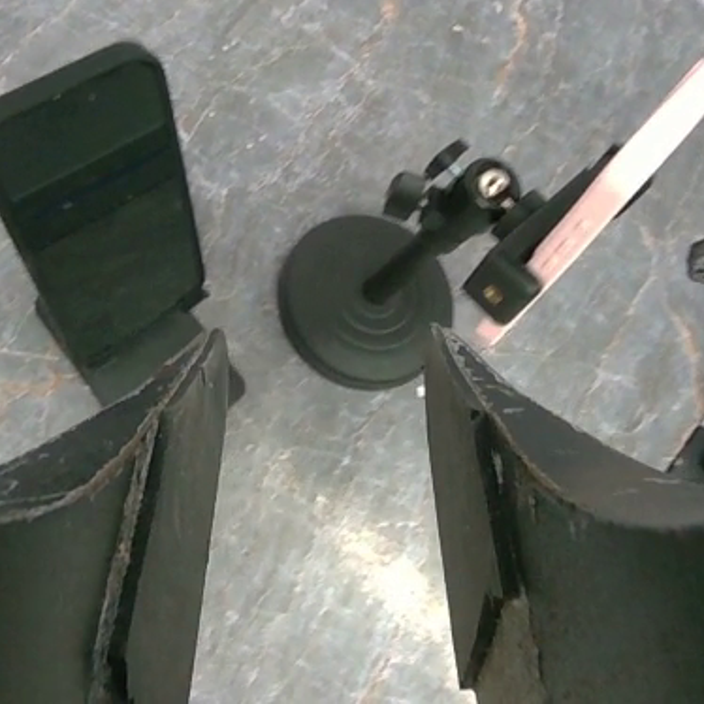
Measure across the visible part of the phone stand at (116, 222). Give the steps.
Real span ≈ 7.4 cm
Endpoints: (24, 262), (187, 192)
Span in pixels = √((187 - 24)² + (262 - 192)²) = 177 px
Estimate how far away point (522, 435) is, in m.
0.092
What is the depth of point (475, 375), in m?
0.116
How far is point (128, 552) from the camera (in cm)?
7.6
